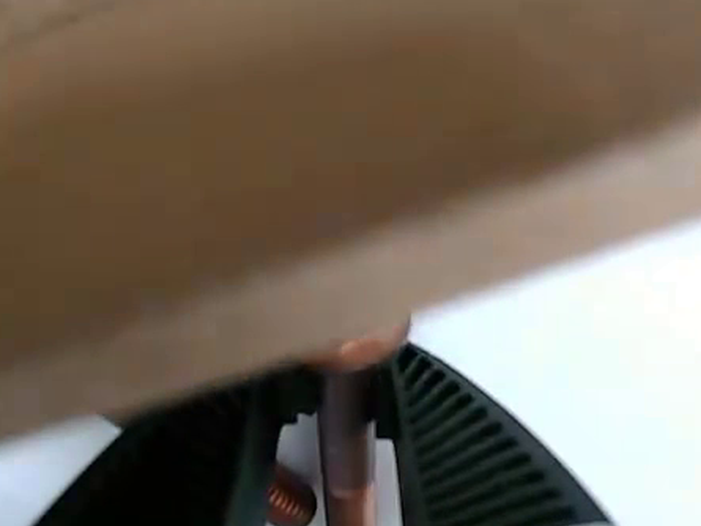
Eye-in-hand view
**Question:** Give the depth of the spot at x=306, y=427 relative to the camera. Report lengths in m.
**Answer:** approx. 0.143 metres

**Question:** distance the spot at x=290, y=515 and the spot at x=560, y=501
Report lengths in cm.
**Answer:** approx. 7.9 centimetres

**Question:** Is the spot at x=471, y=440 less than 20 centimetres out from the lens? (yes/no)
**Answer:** yes

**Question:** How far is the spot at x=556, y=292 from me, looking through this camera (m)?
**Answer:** approx. 0.117 metres

